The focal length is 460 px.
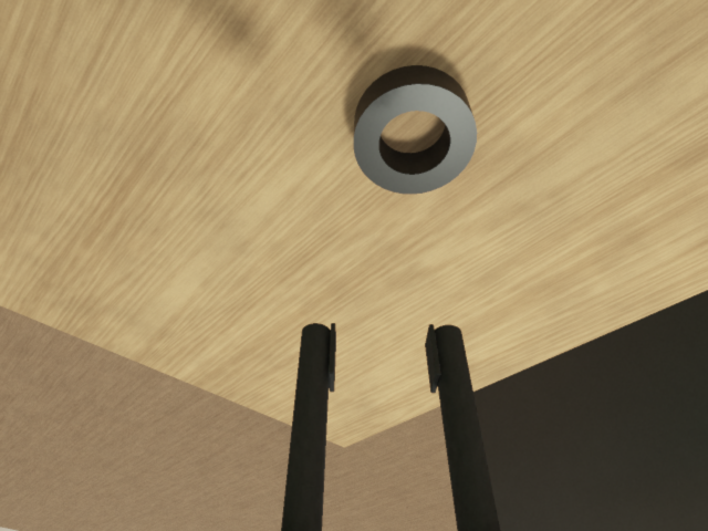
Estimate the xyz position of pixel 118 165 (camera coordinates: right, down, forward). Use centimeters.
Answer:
(-12.3, -5.2, 24.0)

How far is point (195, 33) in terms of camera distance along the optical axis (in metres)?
0.19

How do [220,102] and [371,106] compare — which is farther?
[220,102]

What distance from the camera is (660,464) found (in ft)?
1.68

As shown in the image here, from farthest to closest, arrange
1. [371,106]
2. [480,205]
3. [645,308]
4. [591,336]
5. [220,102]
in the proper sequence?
[591,336], [645,308], [480,205], [220,102], [371,106]

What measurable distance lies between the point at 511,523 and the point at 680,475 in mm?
212

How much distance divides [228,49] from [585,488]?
61.0cm

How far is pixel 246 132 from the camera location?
0.736 ft

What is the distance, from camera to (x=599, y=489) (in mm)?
545

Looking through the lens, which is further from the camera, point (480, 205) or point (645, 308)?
point (645, 308)

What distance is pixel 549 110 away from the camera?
21.3 centimetres

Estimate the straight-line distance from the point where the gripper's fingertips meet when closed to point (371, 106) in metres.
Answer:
0.10

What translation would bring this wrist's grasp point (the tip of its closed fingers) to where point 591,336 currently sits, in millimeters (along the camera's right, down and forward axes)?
(164, 30, 186)

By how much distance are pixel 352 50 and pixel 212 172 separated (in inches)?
3.79

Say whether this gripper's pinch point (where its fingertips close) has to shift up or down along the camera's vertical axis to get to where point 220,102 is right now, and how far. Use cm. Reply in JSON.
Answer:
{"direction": "up", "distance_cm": 9.8}

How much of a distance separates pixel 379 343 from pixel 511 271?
0.370 ft

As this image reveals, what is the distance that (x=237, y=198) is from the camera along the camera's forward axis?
0.831ft

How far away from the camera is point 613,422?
570 mm

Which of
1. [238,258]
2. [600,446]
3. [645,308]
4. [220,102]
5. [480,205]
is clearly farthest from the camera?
[600,446]

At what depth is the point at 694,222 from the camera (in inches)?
10.15

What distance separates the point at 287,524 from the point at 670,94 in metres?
0.23

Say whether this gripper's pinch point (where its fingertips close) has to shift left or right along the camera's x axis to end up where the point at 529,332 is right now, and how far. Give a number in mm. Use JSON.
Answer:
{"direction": "right", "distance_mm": 118}

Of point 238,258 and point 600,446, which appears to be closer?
point 238,258

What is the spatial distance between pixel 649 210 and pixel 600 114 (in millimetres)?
74

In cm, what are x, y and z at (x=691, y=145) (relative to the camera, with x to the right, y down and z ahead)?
(16.4, -5.8, 22.4)

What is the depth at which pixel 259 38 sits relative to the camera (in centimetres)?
19.3

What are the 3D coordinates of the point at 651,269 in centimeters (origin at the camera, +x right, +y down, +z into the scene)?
(18.4, 0.2, 28.5)
